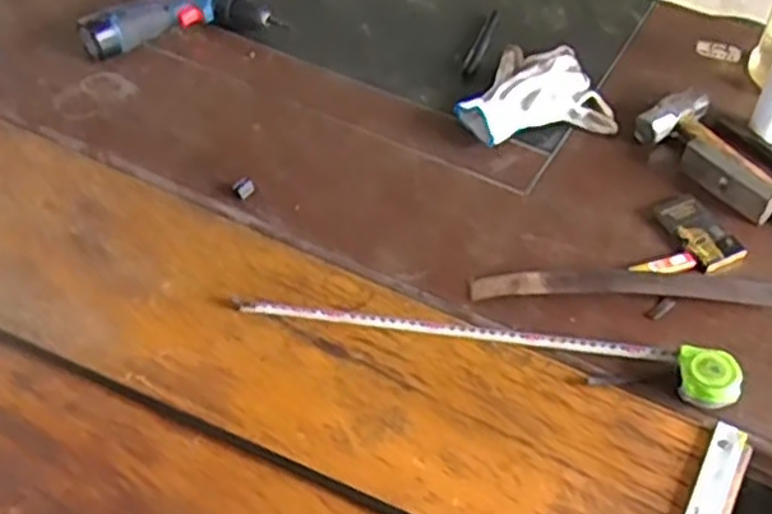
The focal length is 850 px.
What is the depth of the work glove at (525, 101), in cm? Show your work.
Edge pixels: (453, 112), (603, 98)
Real span ≈ 18.9 cm
Apparent span = √((603 − 453)² + (112 − 98)²) = 151 px
Distance from the camera = focal length × real span ÷ apparent span = 850 × 18.9 ÷ 151 = 106.4 cm
